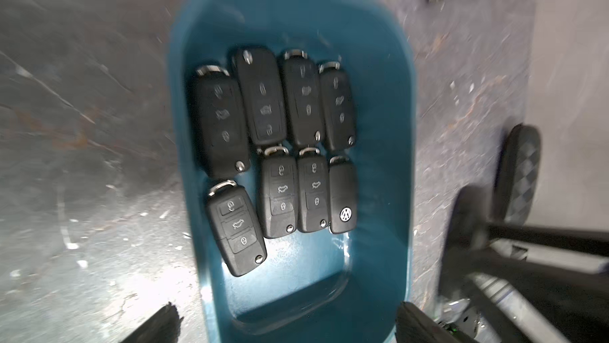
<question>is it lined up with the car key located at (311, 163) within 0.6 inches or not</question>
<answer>No</answer>
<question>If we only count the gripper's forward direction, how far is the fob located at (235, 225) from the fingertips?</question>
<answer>7.5 centimetres</answer>
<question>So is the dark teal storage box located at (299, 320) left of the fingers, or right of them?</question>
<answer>Right</answer>
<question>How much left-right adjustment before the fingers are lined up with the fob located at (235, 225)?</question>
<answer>Left 3.8 centimetres</answer>
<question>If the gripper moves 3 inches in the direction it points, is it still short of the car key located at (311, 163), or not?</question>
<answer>Yes</answer>
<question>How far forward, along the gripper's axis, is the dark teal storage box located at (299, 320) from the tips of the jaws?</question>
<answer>7.7 centimetres</answer>
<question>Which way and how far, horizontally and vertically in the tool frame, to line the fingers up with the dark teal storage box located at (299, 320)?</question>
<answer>Right 1.2 centimetres; down 10.8 centimetres</answer>
